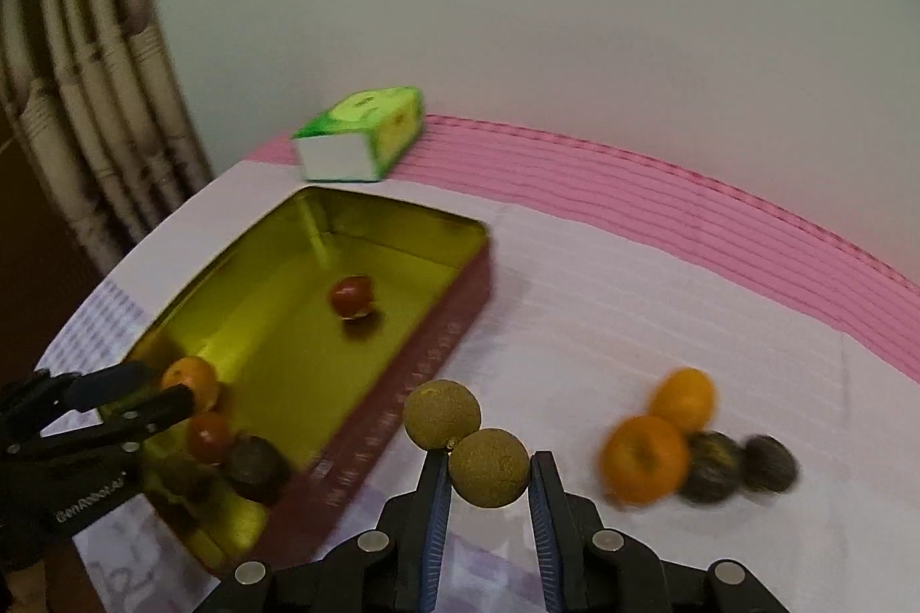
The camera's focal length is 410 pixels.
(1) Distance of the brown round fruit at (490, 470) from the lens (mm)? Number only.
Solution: 110
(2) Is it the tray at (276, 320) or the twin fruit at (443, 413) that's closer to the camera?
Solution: twin fruit
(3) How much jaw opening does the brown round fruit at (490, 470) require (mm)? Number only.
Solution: 23
